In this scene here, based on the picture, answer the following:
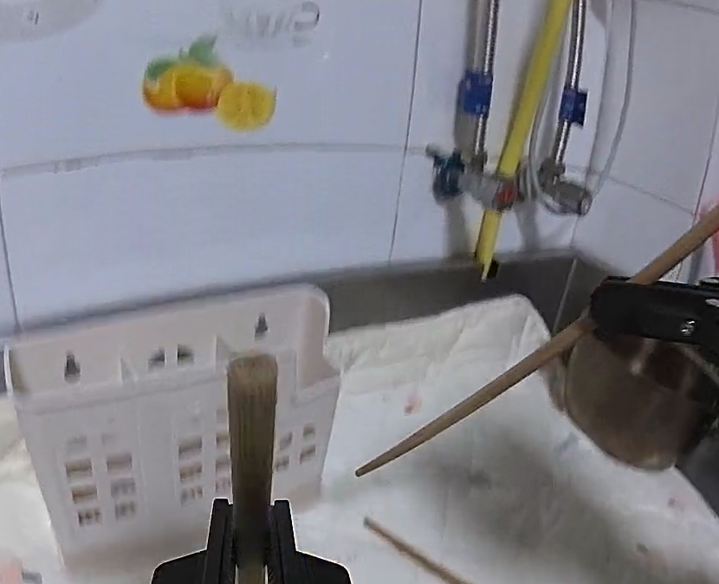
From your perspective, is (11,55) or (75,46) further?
(75,46)

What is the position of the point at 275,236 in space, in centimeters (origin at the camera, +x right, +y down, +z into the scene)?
(-6.5, -4.5, 42.3)

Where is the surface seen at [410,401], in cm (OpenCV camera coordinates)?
(4.9, 10.1, 49.2)

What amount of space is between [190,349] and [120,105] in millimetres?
169

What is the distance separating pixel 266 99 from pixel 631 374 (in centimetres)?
37.7

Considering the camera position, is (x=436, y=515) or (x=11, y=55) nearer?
(x=11, y=55)

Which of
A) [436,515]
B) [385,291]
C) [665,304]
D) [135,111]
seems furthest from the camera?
[385,291]

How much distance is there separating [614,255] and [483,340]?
0.245 meters

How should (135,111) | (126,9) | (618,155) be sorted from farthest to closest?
1. (618,155)
2. (135,111)
3. (126,9)

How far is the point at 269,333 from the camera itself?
1.128ft

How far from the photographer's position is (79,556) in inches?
10.07

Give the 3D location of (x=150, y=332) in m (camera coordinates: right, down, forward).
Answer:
(-0.121, 0.022, 0.292)

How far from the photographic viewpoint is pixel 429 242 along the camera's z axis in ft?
1.744

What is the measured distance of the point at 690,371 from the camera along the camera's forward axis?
512 mm

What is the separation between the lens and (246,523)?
10.7cm

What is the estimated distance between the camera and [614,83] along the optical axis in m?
0.586

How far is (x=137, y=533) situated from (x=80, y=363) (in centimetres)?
10.7

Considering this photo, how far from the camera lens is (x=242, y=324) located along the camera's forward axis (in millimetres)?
328

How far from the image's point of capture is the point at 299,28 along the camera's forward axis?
0.363m

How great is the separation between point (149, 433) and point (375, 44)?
340 mm

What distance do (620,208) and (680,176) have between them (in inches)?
3.92

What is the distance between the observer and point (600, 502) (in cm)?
40.7

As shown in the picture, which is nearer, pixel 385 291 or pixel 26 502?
pixel 26 502
